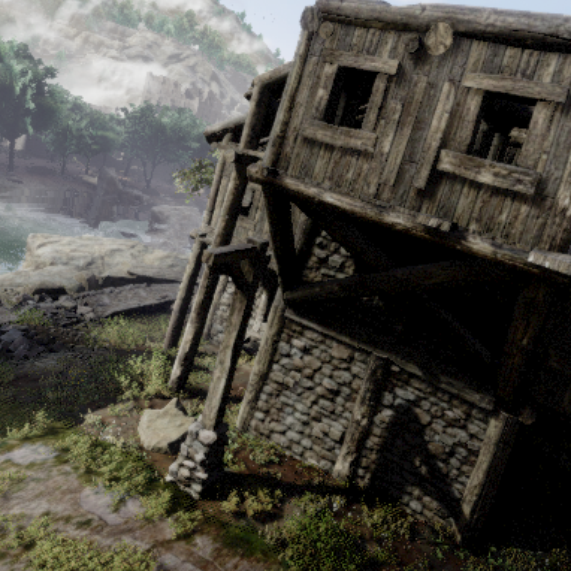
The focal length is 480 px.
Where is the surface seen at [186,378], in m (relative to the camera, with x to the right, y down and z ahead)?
(-2.47, 2.30, 12.71)

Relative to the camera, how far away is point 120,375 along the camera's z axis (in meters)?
13.1

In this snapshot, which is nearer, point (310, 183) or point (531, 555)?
point (310, 183)

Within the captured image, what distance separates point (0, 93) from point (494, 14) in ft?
171

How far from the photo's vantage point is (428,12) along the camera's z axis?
6458 mm

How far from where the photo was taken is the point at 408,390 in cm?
940

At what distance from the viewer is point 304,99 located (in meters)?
7.66

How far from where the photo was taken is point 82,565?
716cm

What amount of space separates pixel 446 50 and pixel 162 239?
46981 mm

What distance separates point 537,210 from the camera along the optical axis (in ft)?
19.8

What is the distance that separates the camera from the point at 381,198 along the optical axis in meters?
7.10

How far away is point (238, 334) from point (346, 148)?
144 inches

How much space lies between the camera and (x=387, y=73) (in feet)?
22.5

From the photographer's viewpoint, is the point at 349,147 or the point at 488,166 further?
the point at 349,147

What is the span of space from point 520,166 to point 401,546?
22.3ft

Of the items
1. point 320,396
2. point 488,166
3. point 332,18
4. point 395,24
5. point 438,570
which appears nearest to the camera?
point 488,166

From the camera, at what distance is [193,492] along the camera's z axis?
9.10 metres

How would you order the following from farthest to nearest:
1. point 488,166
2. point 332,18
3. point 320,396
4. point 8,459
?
1. point 320,396
2. point 8,459
3. point 332,18
4. point 488,166

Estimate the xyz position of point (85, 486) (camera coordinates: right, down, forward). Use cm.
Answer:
(-328, 329, 863)

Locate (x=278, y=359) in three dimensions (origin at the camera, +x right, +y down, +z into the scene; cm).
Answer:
(-10, 158, 1085)

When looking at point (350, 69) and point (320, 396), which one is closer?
point (350, 69)

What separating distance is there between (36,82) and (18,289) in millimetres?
30869

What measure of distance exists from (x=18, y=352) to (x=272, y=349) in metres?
8.10
